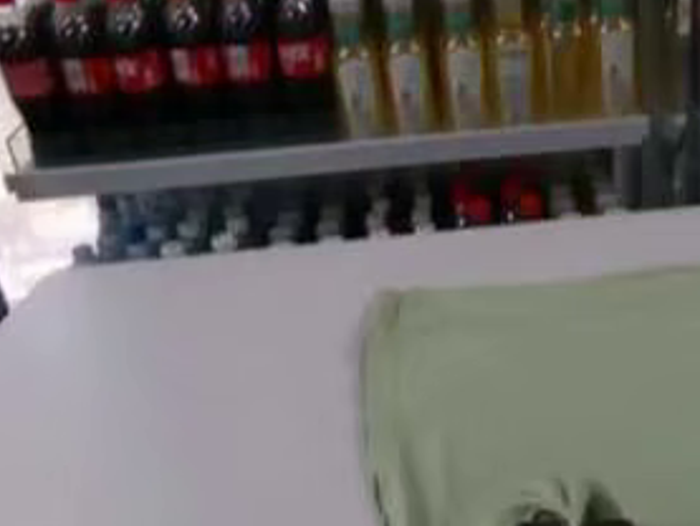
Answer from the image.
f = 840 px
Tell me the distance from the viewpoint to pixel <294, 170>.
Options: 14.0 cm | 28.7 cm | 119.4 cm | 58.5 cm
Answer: 119.4 cm
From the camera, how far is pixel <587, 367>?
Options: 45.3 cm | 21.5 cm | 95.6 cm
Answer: 45.3 cm
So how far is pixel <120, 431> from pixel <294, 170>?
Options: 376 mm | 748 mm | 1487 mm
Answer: 748 mm
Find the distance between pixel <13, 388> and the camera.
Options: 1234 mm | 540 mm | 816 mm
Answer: 540 mm
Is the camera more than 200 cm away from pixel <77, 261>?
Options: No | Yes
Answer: No
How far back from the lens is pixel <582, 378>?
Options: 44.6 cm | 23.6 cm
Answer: 44.6 cm
